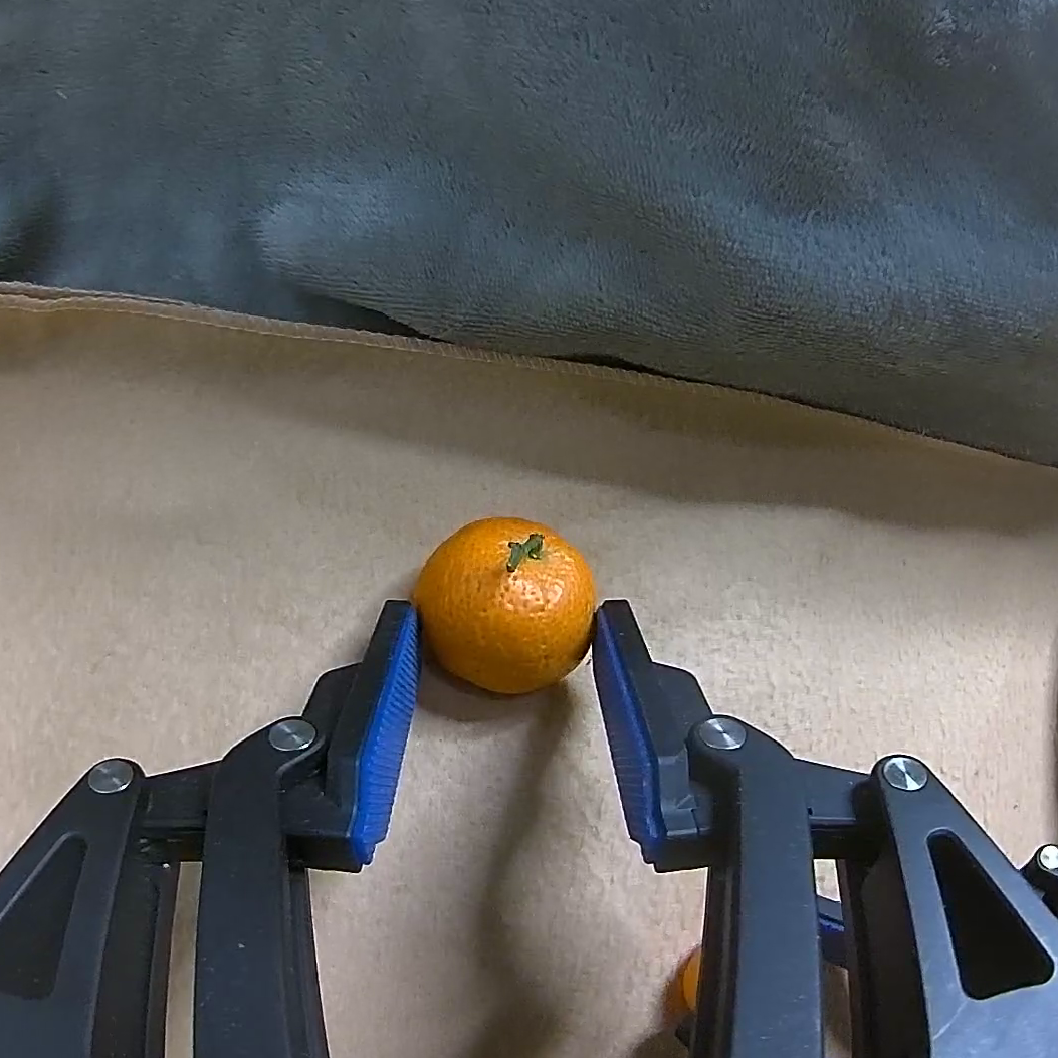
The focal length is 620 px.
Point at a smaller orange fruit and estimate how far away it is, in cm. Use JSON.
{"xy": [505, 600], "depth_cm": 10.9}
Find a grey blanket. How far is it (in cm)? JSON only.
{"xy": [678, 83], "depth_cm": 10.4}
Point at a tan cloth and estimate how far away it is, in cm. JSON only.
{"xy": [92, 527], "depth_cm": 11.9}
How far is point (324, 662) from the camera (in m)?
0.119
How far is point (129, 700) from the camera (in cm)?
10.1
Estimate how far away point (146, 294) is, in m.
0.143
